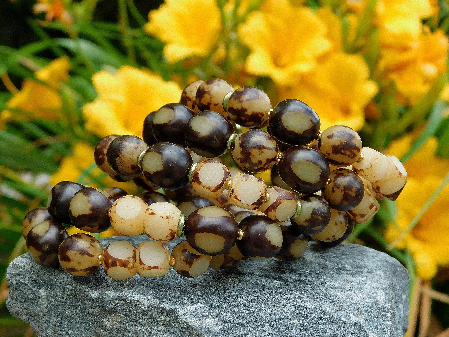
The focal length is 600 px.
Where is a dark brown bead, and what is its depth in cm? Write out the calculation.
Pixel: (294, 122)
Endpoints: (270, 115), (318, 131)
Span in pixels = √((318 − 270)² + (131 − 115)²) = 51 px
Actual span ≈ 1.5 cm
Depth = focal length × actual span / span in pixels = 600 × 1.5 / 51 = 17.6 cm
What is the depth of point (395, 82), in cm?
25.2
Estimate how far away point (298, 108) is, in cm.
17.4
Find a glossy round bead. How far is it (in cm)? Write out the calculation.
Pixel: (211, 230)
Endpoints: (185, 226), (237, 233)
Span in pixels = √((237 − 185)² + (233 − 226)²) = 52 px
Actual span ≈ 1.5 cm
Depth = focal length × actual span / span in pixels = 600 × 1.5 / 52 = 17.3 cm
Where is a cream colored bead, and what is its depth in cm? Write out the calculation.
Pixel: (210, 179)
Endpoints: (202, 196), (218, 161)
Span in pixels = √((218 − 202)² + (196 − 161)²) = 38 px
Actual span ≈ 1.1 cm
Depth = focal length × actual span / span in pixels = 600 × 1.1 / 38 = 17.4 cm
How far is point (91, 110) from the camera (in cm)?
22.9
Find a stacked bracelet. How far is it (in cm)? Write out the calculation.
Pixel: (208, 186)
Endpoints: (22, 227), (393, 157)
Span in pixels = √((393 − 22)² + (227 − 157)²) = 378 px
Actual span ≈ 11.1 cm
Depth = focal length × actual span / span in pixels = 600 × 11.1 / 378 = 17.6 cm
